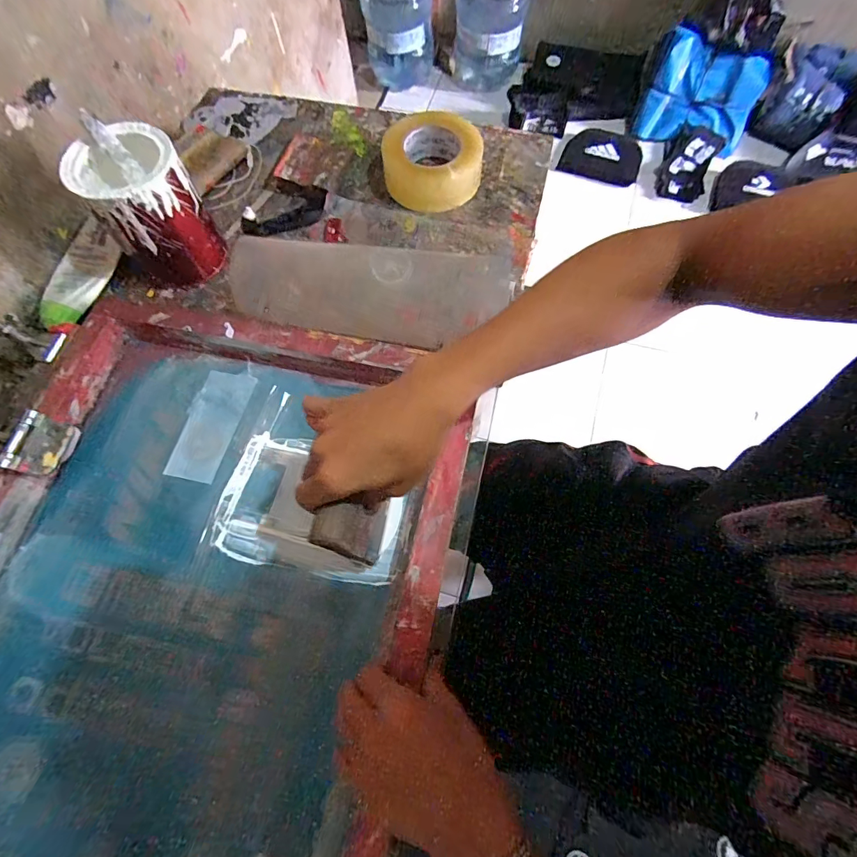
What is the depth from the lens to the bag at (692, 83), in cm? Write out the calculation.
Edges: (691, 24), (646, 142)
Real size parallel to the image plane: about 41.3 cm
Size in pixels = sqrt((691 - 646)^2 + (142 - 24)^2) = 126 px
Focal length: about 430 px
Distance from the camera = focal length * real size / size in pixels = 430 * 41.3 / 126 = 140.9 cm
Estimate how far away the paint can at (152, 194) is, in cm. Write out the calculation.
Edges: (95, 123), (224, 264)
Real size parallel to the image plane: about 22.2 cm
Size in pixels = sqrt((224 - 95)^2 + (264 - 123)^2) = 191 px
Distance from the camera = focal length * real size / size in pixels = 430 * 22.2 / 191 = 50.0 cm
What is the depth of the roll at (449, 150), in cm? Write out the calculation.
Edges: (381, 160), (483, 160)
Real size parallel to the image plane: about 13.9 cm
Size in pixels = 483 - 381 = 102 px
Distance from the camera = focal length * real size / size in pixels = 430 * 13.9 / 102 = 58.6 cm
